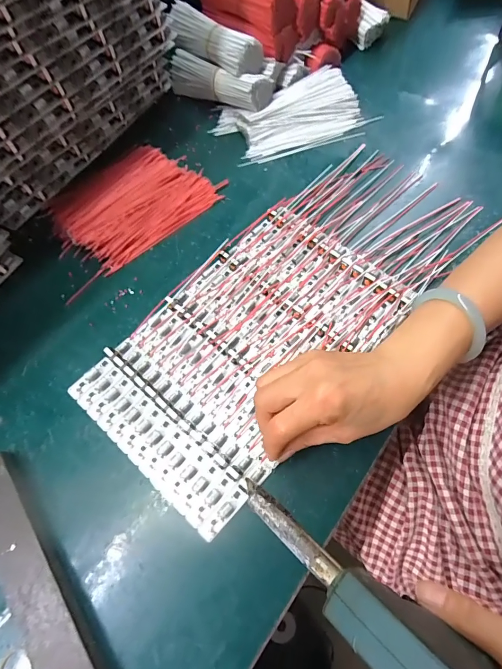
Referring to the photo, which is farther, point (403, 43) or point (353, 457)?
point (403, 43)

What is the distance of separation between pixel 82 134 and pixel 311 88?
28.6 cm

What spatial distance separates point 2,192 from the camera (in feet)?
1.434

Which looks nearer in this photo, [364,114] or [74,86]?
[74,86]

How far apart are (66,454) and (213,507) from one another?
13.9 centimetres

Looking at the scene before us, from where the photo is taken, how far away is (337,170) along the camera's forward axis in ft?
1.426

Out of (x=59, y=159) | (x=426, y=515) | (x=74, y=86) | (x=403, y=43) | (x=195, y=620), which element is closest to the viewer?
(x=195, y=620)

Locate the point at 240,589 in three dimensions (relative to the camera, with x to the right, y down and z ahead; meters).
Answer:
(-0.007, 0.196, 0.260)

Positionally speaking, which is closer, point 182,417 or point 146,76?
point 182,417

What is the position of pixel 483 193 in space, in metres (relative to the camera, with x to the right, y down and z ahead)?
(0.272, -0.162, 0.402)

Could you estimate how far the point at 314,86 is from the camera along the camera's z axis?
1.590ft

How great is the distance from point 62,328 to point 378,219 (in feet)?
1.161

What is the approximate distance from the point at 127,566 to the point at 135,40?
529 mm

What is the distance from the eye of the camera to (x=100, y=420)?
338mm

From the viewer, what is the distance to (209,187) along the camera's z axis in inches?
17.70

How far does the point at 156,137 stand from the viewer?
49.9 cm

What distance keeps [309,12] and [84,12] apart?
0.255 m

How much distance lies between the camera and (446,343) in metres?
0.262

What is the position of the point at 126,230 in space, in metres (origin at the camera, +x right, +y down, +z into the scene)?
(-0.131, -0.110, 0.425)

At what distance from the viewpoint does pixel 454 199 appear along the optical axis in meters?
0.401

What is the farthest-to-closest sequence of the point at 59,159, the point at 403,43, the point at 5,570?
the point at 403,43 → the point at 59,159 → the point at 5,570

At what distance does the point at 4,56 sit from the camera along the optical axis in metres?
0.370

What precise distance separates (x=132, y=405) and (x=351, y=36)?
57.0 centimetres
